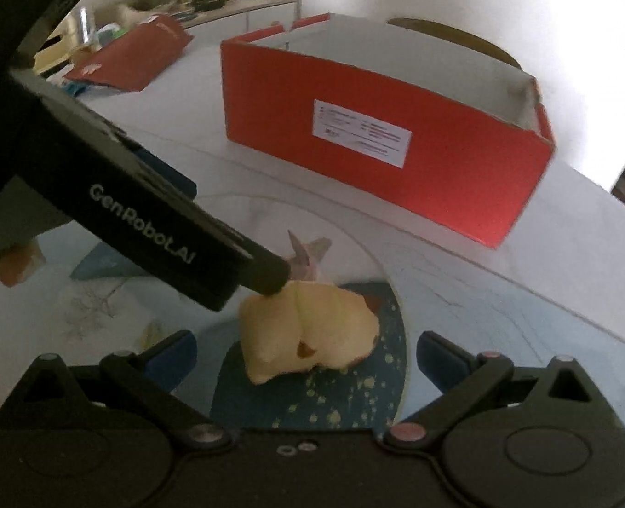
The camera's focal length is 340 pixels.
Q1. How far is the point at (236, 182) from where the picture was taken?
A1. 0.293 m

Q2. How far is the point at (327, 114) from where the picture was taken?
A2. 0.258 m

Q3. How far is the point at (438, 170) from where the picture was taken?
A3. 0.241 m

Q4. How far is the point at (428, 268) from where the picture was taken?
A4. 0.246 m

